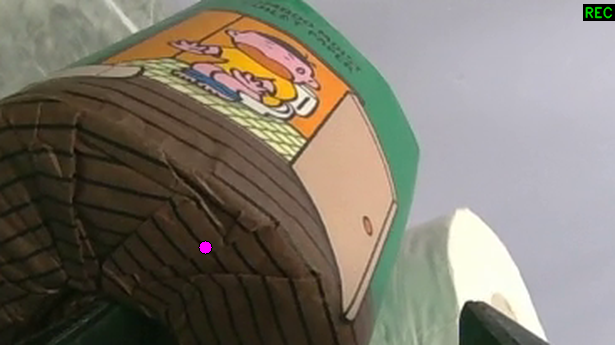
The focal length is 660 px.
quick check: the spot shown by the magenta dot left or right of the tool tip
left
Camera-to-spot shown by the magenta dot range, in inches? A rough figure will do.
5 in
